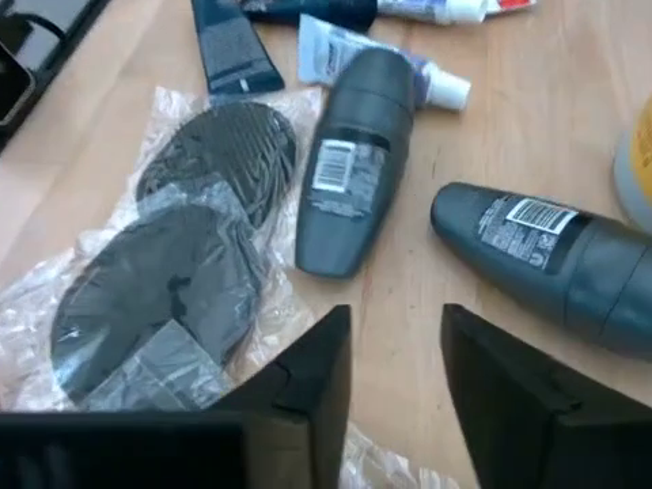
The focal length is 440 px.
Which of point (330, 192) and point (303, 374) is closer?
point (303, 374)

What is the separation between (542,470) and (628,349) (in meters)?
0.118

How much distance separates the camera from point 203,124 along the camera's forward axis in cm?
25.3

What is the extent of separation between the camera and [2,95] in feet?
0.878

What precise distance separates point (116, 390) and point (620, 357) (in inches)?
7.94

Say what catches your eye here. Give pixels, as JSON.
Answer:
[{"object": "clear packets", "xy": [174, 284]}]

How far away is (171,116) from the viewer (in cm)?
26.5

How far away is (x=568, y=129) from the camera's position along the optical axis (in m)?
0.226

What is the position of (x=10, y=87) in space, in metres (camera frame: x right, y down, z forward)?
(-0.188, -0.094, 0.272)

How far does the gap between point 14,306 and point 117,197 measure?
7.2cm

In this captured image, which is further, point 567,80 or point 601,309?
point 567,80

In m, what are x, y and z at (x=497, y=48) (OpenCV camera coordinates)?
(0.106, -0.121, 0.264)

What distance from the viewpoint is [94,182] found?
0.251 m

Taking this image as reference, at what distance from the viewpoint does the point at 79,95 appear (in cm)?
29.1

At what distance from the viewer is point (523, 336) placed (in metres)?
0.178

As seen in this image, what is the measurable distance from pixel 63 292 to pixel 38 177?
9.8 centimetres

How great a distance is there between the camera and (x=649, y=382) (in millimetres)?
162

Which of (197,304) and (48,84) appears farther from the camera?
(48,84)
